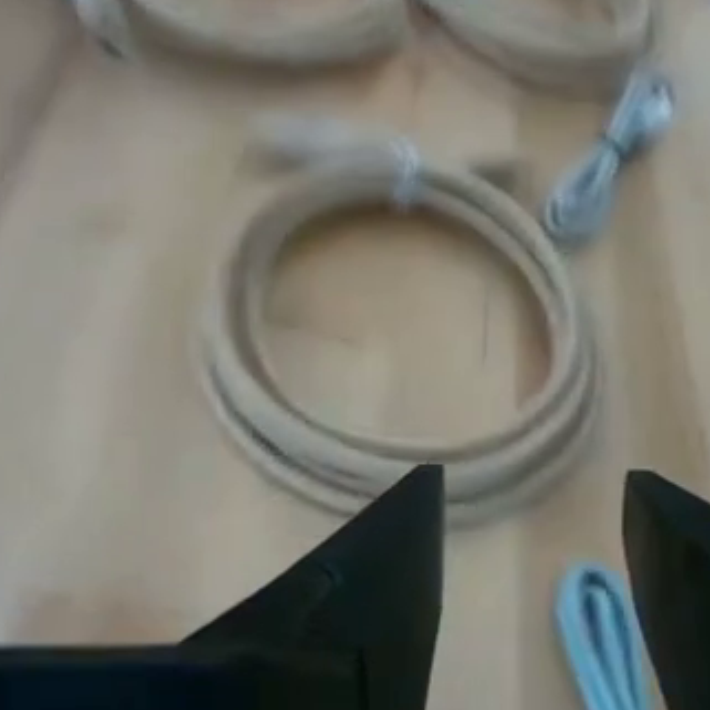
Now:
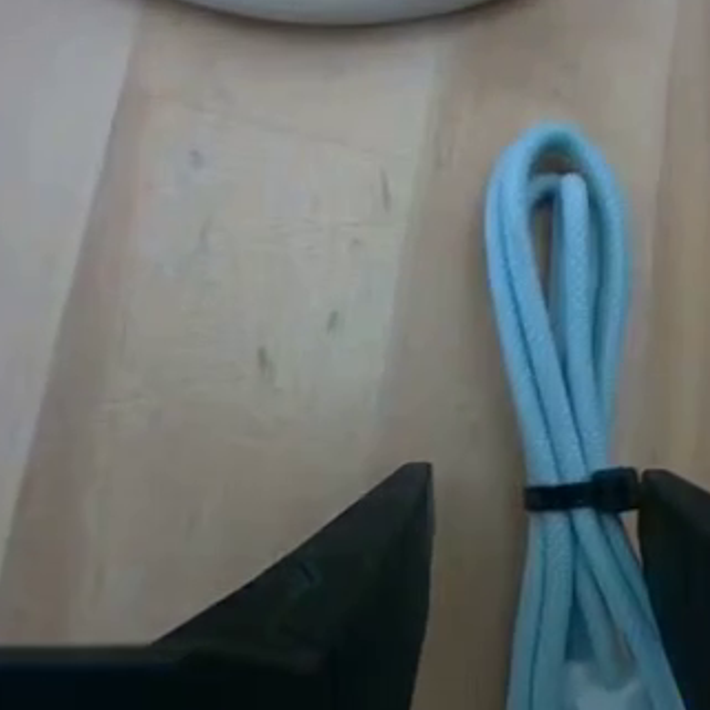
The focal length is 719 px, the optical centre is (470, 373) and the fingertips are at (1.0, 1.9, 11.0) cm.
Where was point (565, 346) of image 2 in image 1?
[616, 691]
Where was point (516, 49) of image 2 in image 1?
[556, 520]
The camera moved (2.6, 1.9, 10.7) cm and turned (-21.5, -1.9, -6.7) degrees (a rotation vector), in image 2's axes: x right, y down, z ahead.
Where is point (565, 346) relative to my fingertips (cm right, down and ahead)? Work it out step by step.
In image 1: (616, 691)
Lens distortion: small
Without the rotation = (616, 691) rotated by (21.5, 1.9, 6.7) degrees = (607, 419)
Shift in y = 419 - 346 = 73 px
Pixels from centre = 419 - 373 = 46 px
Depth = (focal length * move down - pixels from centre * move ahead) / shift = (719 * 1.9 - 46 * 10.7) / 73 = (1366.1 - 492.2) / 73 = 873.9 / 73 = 12.0 cm
Right of the camera = (x - centre x) * depth / focal length = (565 - 470) * 12.0 / 719 = 1.6 cm
Down from the camera = (y - centre y) * depth / focal length = (346 - 373) * 12.0 / 719 = -0.5 cm
Offset = (right, down, depth) - fingertips = (1.6, -0.5, 12.0) - (1.0, 1.9, 11.0) = (0.6, -2.4, 1.0) cm
Would the fingertips close on that exact spot? no
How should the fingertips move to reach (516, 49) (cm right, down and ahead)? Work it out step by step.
In image 1: (556, 520)
Lens distortion: small
Without the rotation = (556, 520) rotated by (21.5, 1.9, 6.7) degrees = (578, 258)
Shift in y = 258 - 49 = 209 px
Pixels from centre = 258 - 373 = -115 px
Depth = (focal length * move down - pixels from centre * move ahead) / shift = (719 * 1.9 - (-115) * 10.7) / 209 = (1366.1 - (-1230.5)) / 209 = 2596.6 / 209 = 12.4 cm
Right of the camera = (x - centre x) * depth / focal length = (516 - 470) * 12.4 / 719 = 0.8 cm
Down from the camera = (y - centre y) * depth / focal length = (49 - 373) * 12.4 / 719 = -5.6 cm
Offset = (right, down, depth) - fingertips = (0.8, -5.6, 12.4) - (1.0, 1.9, 11.0) = (-0.2, -7.5, 1.4) cm
Would the fingertips close on that exact spot? no
